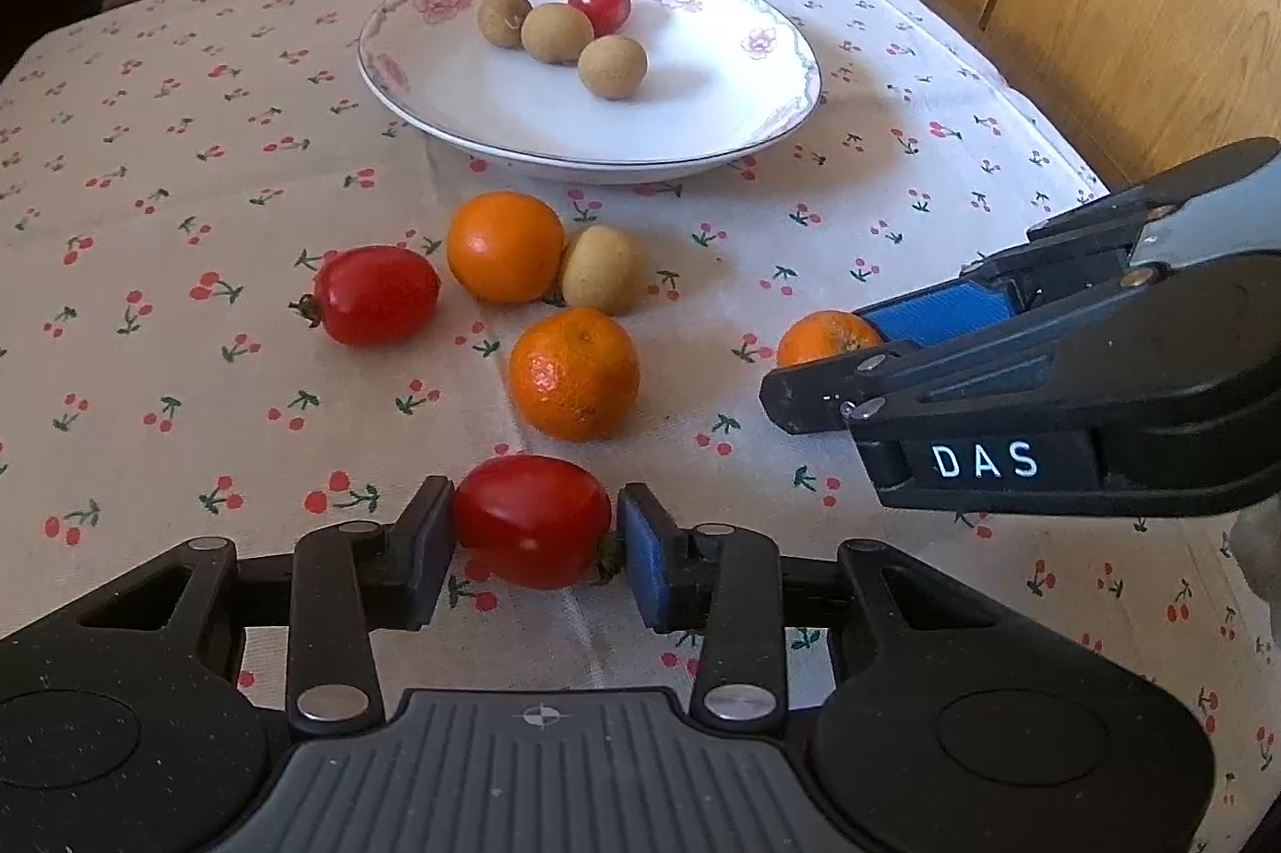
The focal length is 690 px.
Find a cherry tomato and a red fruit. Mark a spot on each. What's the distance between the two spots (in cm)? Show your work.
Cherry tomato: at (534, 516), depth ≈ 13.7 cm
Red fruit: at (601, 1), depth ≈ 28.3 cm
Difference in the image plane ≈ 19.0 cm
Depth difference = 28.3 − 13.7 = 14.6 cm
Straight-line distance = √(difference in the image plane² + depth difference²) = √(19.0² + 14.6²) = 24.0 cm
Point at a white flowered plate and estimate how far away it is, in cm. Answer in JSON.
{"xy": [735, 76], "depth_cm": 27.5}
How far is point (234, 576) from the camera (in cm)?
8.7
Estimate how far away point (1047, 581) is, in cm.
15.4
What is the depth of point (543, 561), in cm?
13.6
